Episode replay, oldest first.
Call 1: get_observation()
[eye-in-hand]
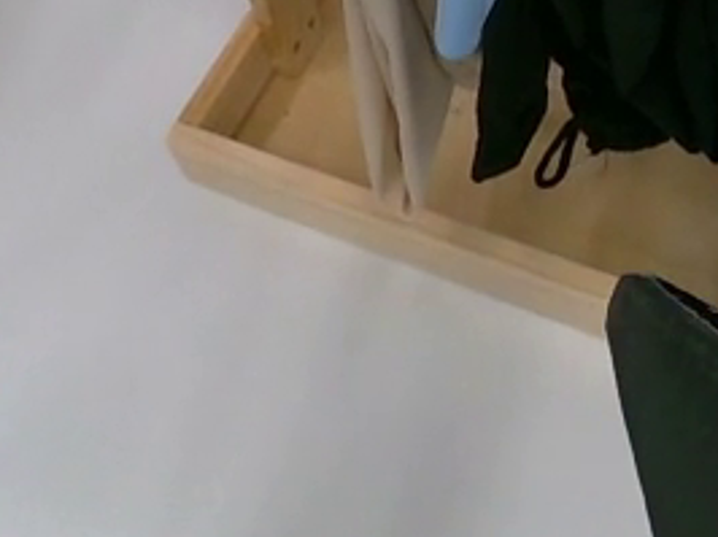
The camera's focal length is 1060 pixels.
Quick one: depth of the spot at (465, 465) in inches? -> 23.2 inches
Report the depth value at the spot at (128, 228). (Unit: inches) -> 27.3 inches
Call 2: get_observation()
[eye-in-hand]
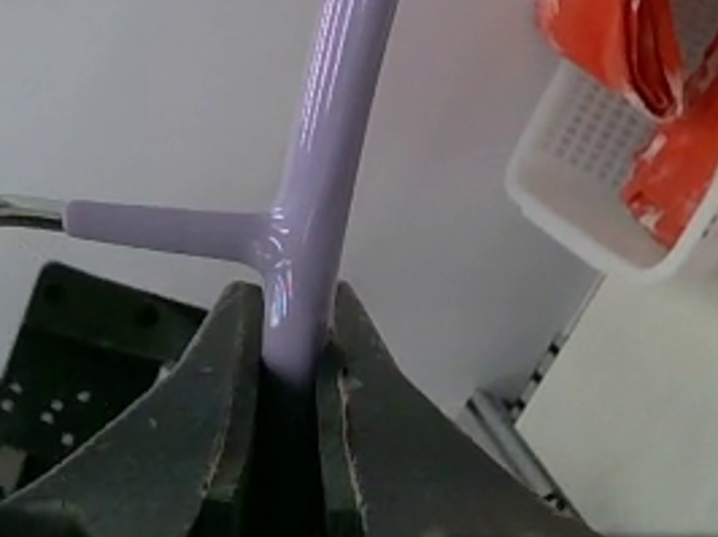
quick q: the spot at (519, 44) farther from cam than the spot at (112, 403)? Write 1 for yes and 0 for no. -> 1
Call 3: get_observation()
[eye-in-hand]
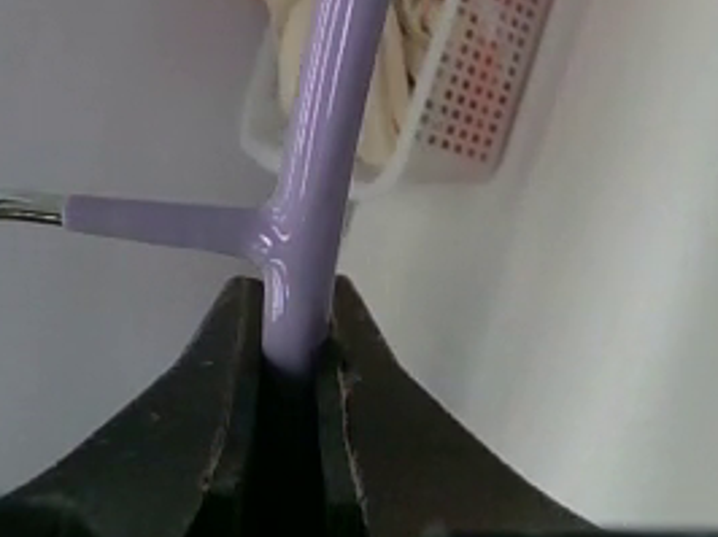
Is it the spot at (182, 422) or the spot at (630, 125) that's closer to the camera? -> The spot at (182, 422)
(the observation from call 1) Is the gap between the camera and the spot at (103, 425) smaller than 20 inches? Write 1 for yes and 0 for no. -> 0
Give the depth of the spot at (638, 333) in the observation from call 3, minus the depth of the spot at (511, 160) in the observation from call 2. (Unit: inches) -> -13.1 inches
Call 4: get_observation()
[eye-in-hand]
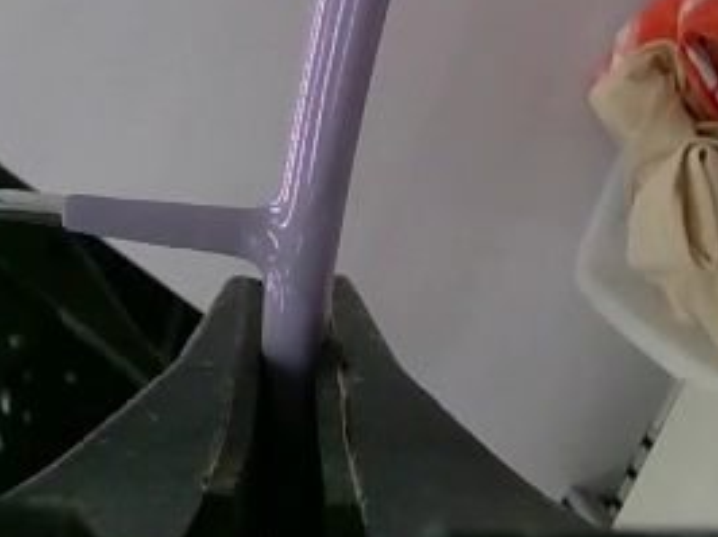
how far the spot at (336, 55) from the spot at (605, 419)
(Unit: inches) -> 35.9 inches
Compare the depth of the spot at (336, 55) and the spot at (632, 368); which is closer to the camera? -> The spot at (336, 55)
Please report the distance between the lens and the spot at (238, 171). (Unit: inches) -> 32.9 inches
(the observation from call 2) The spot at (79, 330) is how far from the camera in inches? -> 13.3 inches
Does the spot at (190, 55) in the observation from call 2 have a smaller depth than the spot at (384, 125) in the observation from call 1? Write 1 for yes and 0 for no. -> 0
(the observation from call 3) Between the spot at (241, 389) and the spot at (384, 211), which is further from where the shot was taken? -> The spot at (384, 211)
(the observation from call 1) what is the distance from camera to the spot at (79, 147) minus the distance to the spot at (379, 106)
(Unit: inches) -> 11.8 inches
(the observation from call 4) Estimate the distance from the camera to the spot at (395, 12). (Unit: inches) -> 32.3 inches
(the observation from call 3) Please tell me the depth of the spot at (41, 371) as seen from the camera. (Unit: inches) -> 35.8 inches
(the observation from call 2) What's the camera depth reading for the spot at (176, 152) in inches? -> 34.0 inches
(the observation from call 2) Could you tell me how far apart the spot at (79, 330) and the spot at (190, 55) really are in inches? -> 21.1 inches
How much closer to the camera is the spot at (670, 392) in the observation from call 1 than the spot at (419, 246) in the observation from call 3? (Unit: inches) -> 27.0 inches
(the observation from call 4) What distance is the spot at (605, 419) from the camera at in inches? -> 38.2 inches
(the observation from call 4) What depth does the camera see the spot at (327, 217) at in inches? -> 4.2 inches
